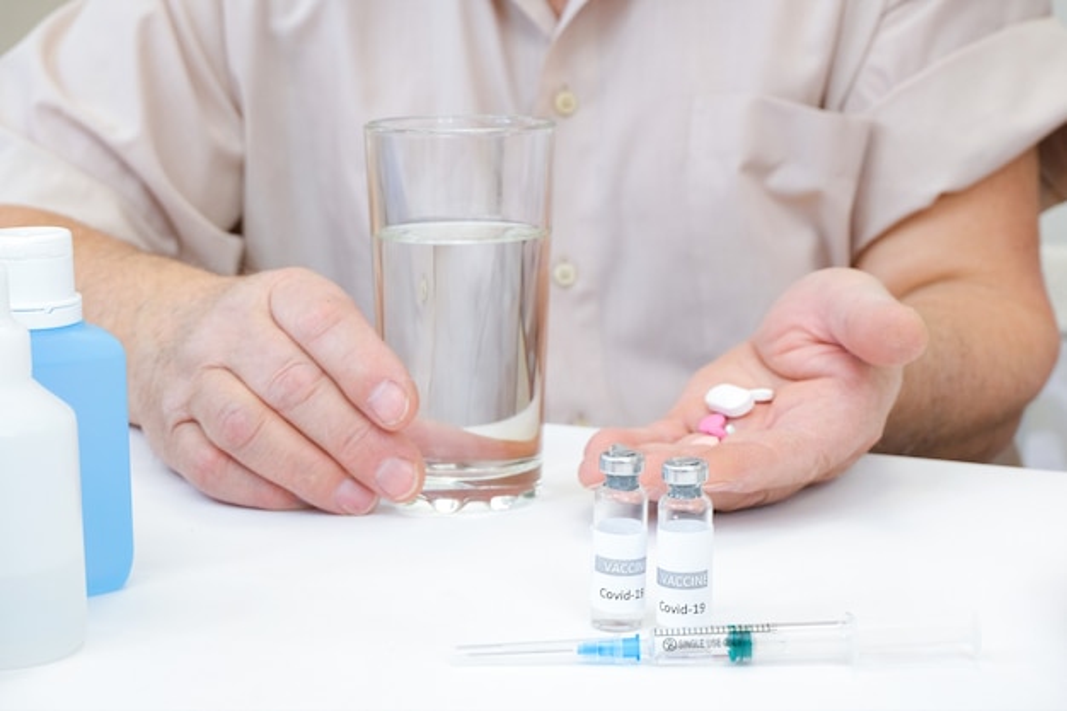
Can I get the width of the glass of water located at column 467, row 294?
6 cm
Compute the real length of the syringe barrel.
6 cm
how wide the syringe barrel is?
1 cm
